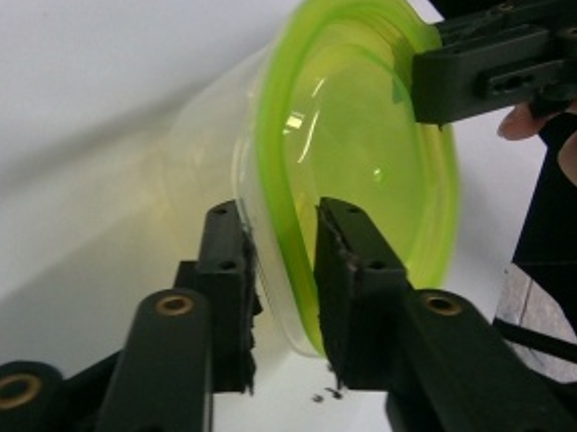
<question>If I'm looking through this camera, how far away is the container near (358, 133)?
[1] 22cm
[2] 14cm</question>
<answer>[2]</answer>
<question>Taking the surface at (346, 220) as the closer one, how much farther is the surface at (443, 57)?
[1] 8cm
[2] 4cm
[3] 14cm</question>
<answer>[2]</answer>
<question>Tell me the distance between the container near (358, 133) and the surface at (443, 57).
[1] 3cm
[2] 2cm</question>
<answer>[1]</answer>
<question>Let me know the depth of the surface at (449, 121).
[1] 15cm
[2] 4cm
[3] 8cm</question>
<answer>[1]</answer>
